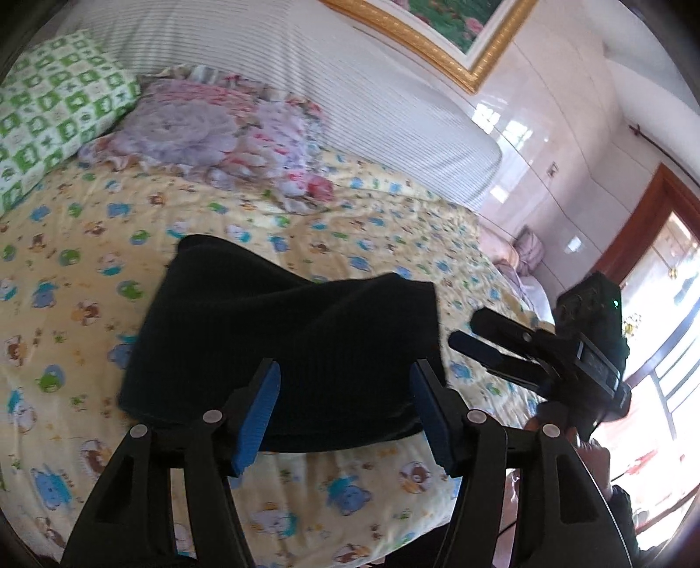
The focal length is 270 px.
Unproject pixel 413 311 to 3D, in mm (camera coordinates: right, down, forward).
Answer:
(50, 13, 190)

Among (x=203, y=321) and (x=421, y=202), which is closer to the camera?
(x=203, y=321)

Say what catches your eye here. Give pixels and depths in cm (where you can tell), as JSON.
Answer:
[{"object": "floral pillow", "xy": [210, 136], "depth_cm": 35.7}, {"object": "striped headboard", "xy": [306, 79], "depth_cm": 47.4}, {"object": "black pants", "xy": [280, 332], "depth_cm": 17.2}, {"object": "green checked pillow", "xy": [48, 109]}, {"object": "yellow bear-print bedspread", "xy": [88, 271]}]

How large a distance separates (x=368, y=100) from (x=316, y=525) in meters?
0.798

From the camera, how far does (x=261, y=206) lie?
394mm

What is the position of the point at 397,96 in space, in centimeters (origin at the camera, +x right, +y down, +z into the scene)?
(14.6, -53.6, 58.1)

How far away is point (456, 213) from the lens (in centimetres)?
78.3

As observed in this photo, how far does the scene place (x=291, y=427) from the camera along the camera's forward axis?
0.491 feet

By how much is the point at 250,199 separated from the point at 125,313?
270mm

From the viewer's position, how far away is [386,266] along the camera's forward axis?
41.7 centimetres

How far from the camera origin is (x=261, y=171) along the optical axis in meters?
0.417

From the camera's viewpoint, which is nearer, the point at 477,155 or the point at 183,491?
the point at 183,491

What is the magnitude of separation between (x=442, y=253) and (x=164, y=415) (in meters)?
0.561

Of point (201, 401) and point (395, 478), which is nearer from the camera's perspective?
point (201, 401)

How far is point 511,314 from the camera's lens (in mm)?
534

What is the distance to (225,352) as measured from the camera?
15.4 cm

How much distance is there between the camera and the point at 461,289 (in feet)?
1.615

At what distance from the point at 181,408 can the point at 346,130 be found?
690mm
